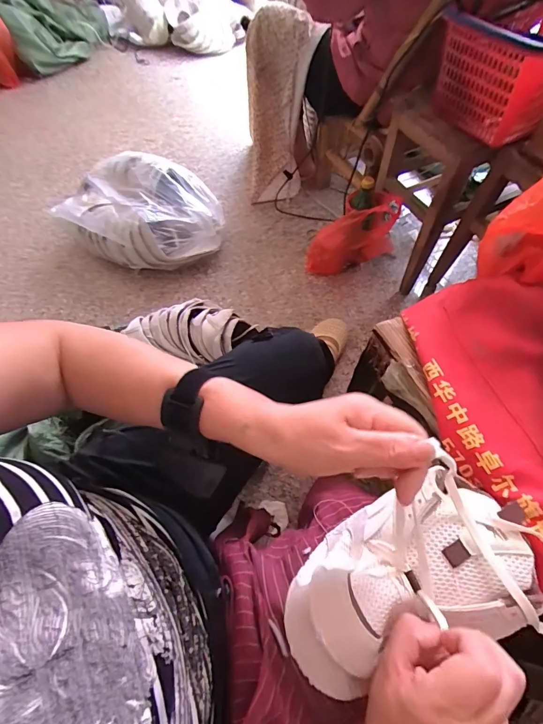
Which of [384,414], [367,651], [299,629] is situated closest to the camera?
[384,414]

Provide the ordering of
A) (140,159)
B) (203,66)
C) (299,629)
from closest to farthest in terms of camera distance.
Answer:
1. (299,629)
2. (140,159)
3. (203,66)

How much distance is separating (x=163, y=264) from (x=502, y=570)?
100.2 centimetres

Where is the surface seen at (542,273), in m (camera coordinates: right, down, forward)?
(0.339, -0.111, 0.464)

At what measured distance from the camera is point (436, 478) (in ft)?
1.138

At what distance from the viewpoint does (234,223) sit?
1198 mm

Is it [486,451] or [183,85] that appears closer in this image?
[486,451]

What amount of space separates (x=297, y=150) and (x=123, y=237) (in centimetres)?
58.6

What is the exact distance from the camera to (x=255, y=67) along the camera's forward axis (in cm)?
107.4

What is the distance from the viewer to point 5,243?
1.155 metres

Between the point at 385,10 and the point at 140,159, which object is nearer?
the point at 385,10

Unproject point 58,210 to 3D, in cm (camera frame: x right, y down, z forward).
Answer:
(-58.3, -41.4, 101.5)

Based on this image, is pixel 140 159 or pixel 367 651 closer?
pixel 367 651

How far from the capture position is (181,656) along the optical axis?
27.6cm

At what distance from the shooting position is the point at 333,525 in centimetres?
40.4

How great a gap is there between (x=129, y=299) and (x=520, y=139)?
0.994m

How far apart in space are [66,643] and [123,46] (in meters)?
1.912

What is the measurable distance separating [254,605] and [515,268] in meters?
0.511

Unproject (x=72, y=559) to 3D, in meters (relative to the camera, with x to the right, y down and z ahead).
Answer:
(-0.124, 0.123, 0.231)

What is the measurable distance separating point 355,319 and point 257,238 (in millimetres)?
418

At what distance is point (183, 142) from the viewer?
1376 mm

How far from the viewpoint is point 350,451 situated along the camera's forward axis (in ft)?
0.813

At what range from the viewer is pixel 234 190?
1.299 meters
